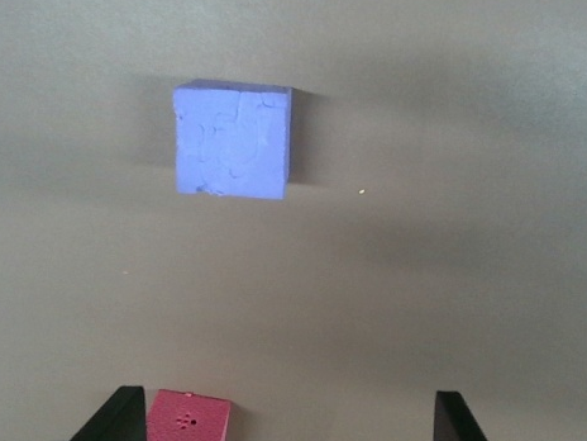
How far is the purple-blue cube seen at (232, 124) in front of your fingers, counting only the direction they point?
11.4 cm.
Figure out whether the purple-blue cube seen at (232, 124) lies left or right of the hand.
Left.
